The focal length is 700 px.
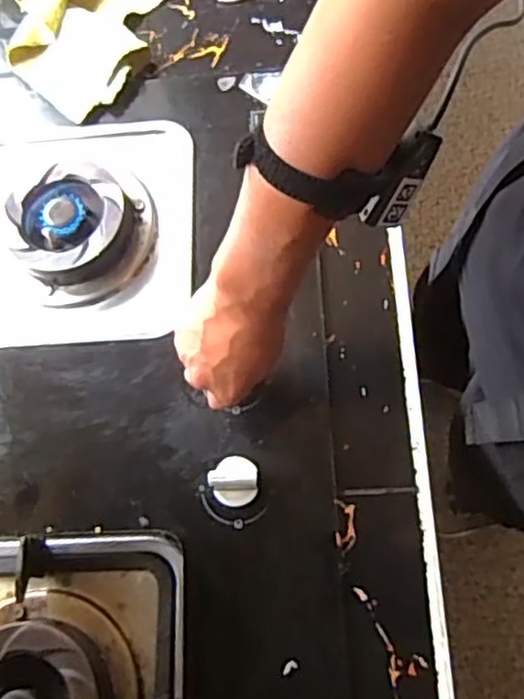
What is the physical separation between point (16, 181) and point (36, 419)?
0.799ft

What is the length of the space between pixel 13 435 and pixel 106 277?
0.16 metres

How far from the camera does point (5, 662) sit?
20.73 inches

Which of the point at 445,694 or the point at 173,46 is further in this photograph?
the point at 173,46

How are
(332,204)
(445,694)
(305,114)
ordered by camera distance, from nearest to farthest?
(305,114) → (332,204) → (445,694)

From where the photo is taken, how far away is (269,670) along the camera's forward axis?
0.53 metres

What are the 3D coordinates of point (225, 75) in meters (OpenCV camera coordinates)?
(-0.037, -0.284, 0.701)

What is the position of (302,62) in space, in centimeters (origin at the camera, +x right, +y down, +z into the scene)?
(2.1, -14.4, 34.0)

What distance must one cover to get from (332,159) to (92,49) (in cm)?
46.3

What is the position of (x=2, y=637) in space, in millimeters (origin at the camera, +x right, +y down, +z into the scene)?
(-188, 207, 527)

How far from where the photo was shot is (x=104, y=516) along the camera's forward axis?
57.8cm

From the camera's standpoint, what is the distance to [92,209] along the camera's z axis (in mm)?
656

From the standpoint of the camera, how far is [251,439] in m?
0.59

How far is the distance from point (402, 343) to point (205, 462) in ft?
0.64

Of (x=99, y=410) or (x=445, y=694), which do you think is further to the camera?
(x=99, y=410)

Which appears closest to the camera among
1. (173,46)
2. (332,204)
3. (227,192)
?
(332,204)

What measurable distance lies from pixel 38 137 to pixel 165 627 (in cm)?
47.4

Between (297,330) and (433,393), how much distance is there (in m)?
0.76

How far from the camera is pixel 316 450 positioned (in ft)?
1.95

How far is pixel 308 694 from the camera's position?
527mm

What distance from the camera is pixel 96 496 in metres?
0.58

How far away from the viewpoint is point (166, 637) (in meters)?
0.54

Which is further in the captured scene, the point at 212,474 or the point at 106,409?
the point at 106,409
